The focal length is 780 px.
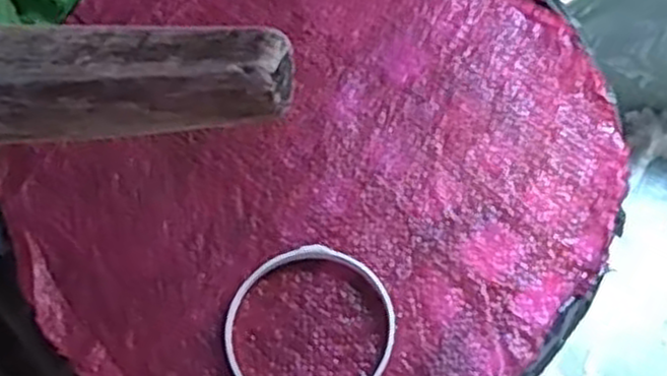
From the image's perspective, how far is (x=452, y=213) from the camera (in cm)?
44.3

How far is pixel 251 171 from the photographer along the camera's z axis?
0.455 m

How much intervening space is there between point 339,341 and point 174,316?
0.297ft

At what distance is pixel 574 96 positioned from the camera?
46.2 centimetres

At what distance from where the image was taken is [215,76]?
145mm

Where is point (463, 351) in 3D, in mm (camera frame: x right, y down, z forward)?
(68, 85, 409)

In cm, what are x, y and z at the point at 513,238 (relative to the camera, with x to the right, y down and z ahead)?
(10.0, 2.8, 43.4)

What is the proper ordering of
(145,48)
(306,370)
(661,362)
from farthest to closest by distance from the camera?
(661,362) → (306,370) → (145,48)

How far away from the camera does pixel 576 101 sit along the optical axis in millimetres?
461

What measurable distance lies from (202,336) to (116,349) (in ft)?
0.152

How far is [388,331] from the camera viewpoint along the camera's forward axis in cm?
41.0

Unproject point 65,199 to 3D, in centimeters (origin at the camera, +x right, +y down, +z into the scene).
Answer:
(-15.5, 0.7, 45.0)

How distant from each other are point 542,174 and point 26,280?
0.966ft

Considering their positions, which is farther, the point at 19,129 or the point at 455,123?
the point at 455,123

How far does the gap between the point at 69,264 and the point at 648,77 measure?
0.448 meters

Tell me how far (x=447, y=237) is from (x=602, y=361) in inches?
8.92

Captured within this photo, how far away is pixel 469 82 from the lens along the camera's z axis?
1.551 feet

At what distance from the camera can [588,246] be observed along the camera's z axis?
0.425 m

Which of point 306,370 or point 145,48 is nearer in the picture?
point 145,48

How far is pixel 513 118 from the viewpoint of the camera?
46.3 cm

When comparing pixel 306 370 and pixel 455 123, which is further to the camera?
pixel 455 123

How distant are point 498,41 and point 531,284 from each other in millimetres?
154

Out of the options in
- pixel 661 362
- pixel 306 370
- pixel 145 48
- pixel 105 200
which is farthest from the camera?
pixel 661 362
